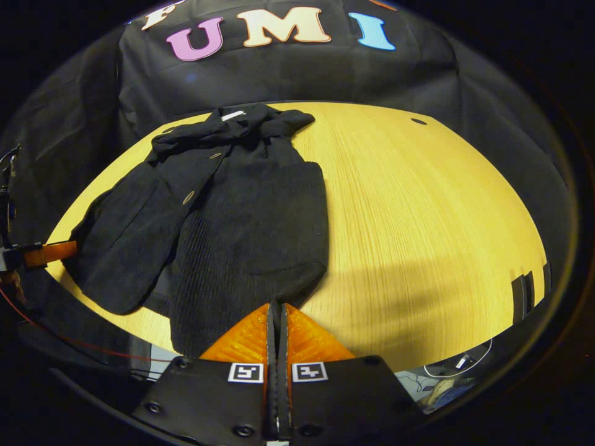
camera-to-surface at (240, 282) distance: 157 mm.
camera-to-surface at (416, 117) distance: 573 mm.
camera-to-surface at (317, 262) distance: 166 mm.
camera-to-surface at (312, 211) distance: 204 mm.
camera-to-surface at (150, 183) distance: 257 mm.
camera-to-surface at (214, 306) distance: 140 mm.
the surface at (287, 222) distance from lens: 197 mm.
